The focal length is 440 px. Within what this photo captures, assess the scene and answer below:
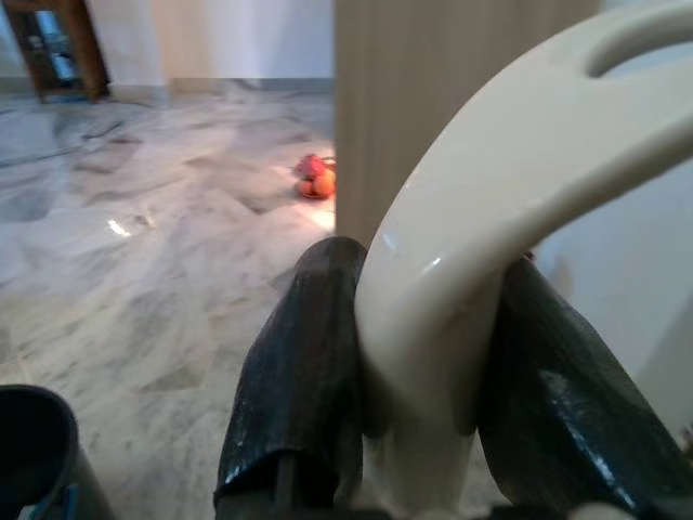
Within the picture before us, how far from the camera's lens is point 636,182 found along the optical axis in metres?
0.065

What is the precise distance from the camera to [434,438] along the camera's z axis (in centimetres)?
7.0

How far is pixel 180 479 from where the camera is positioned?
808 millimetres

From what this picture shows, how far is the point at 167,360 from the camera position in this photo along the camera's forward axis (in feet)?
3.373

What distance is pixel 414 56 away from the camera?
2.709 ft

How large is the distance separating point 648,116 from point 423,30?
2.782 feet

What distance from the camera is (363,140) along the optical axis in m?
0.902

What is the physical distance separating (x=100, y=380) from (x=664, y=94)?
1142mm

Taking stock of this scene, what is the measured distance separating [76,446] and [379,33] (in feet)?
2.654

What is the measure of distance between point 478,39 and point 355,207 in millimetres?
409

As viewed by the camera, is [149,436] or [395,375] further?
[149,436]

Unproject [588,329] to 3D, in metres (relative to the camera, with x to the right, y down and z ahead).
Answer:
(0.034, 0.011, 0.062)

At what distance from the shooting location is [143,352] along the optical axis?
1.051 metres

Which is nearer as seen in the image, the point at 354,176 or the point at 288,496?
the point at 288,496

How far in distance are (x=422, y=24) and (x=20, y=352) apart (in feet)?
3.813

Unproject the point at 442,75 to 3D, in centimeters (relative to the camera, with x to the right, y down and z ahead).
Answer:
(18.1, -34.0, 83.6)

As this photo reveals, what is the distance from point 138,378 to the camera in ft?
3.229

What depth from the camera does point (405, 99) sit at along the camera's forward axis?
2.816 ft

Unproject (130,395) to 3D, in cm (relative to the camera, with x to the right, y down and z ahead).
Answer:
(-47.0, 30.8, 94.7)

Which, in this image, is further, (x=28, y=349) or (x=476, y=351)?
(x=28, y=349)

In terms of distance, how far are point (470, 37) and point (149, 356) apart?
0.975 metres
